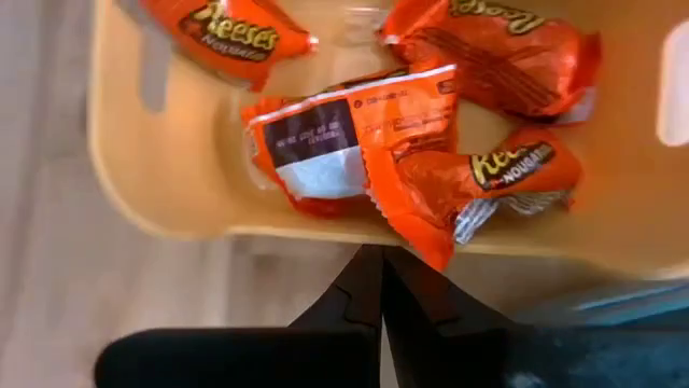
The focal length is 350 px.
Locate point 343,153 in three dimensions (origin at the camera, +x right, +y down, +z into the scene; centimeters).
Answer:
(-0.2, -1.3, 10.9)

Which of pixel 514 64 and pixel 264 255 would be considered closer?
pixel 514 64

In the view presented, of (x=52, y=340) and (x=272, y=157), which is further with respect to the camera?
(x=52, y=340)

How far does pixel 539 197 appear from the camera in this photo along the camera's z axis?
11.7cm

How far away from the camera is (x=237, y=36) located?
12.4 cm

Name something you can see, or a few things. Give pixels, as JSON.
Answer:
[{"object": "candy", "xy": [432, 162]}]

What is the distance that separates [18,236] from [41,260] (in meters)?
0.015

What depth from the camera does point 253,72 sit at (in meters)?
0.132

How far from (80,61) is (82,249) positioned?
0.084 m

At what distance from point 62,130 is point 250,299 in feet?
0.370

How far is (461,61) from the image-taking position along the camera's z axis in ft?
0.416

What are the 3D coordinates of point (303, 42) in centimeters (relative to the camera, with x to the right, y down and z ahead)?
(-1.8, -5.7, 13.2)

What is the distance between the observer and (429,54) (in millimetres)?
128

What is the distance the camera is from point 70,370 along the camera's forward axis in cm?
14.1

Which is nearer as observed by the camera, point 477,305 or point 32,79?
point 477,305

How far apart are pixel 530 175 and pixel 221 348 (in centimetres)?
10.6

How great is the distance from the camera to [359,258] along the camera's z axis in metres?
0.090

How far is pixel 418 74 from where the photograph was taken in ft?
0.372
